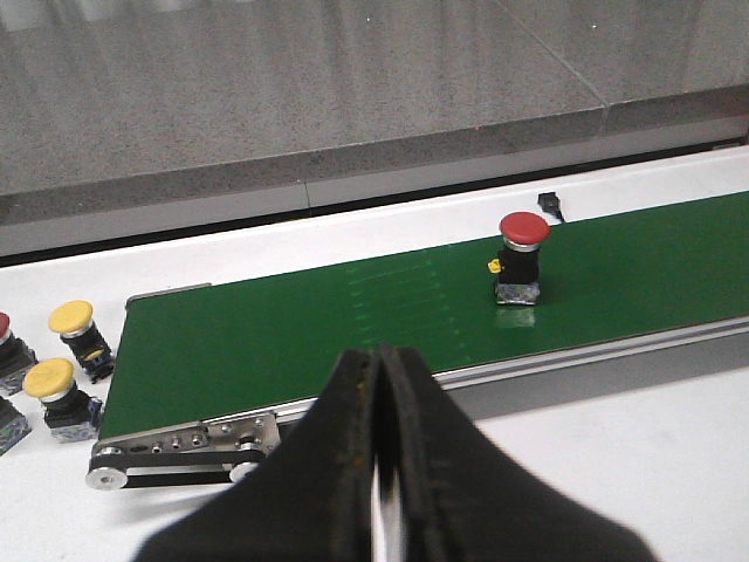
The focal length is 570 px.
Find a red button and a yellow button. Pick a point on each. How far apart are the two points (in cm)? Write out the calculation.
Red button: pixel (523, 227), depth ≈ 45.9 cm
Yellow button: pixel (74, 315), depth ≈ 51.5 cm
Gap across the image ≈ 39.4 cm
Depth gap = 51.5 - 45.9 = 5.6 cm
Total distance = sqrt(gap across the image^2 + depth gap^2) = sqrt(39.4^2 + 5.6^2) = 39.8 cm
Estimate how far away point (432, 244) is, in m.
0.664
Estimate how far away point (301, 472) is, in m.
0.072
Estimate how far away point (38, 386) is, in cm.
45.6
